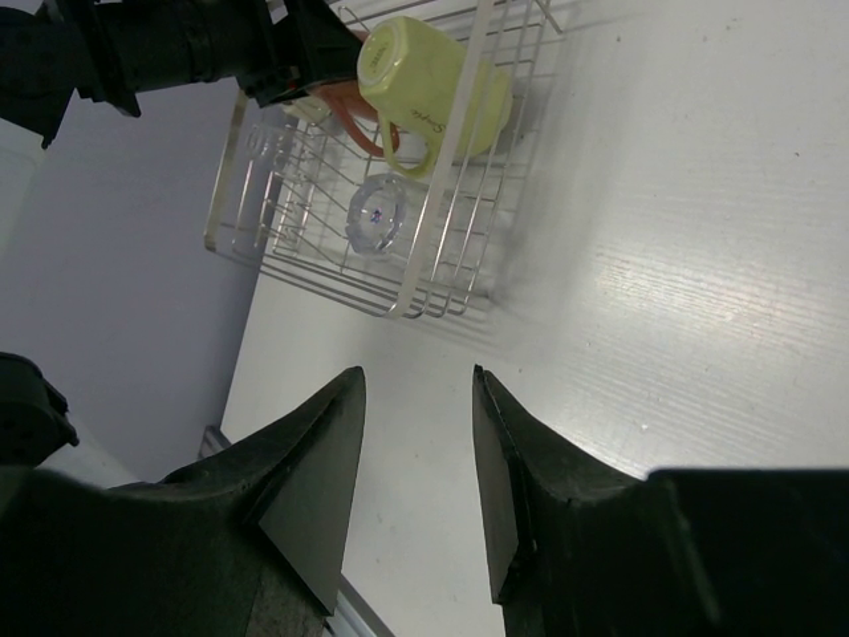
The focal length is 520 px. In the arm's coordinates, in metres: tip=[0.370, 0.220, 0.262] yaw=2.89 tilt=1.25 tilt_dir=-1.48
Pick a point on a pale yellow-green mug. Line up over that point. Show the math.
Pale yellow-green mug: pixel (411, 63)
Going straight down, the gripper lands at: (715, 411)
Offset right in the picture: about -0.133 m
Offset up in the picture: about 0.247 m
Picture right, in the arm's axes = (cos(yaw), sin(yaw)) = (cos(2.89), sin(2.89)) = (-0.969, 0.249)
Picture up, in the arm's axes = (-sin(yaw), cos(yaw)) = (-0.249, -0.969)
Move = offset right * picture right + offset up * picture up = -0.133 * (-0.969, 0.249) + 0.247 * (-0.249, -0.969) = (0.067, -0.272) m
Target = tip + move = (0.370, 0.220) + (0.067, -0.272) = (0.437, -0.052) m
Length of the move = sqrt(0.067^2 + (-0.272)^2) = 0.280 m
Lined up to begin with (within 0.02 m)? 0.280 >= 0.02, so no
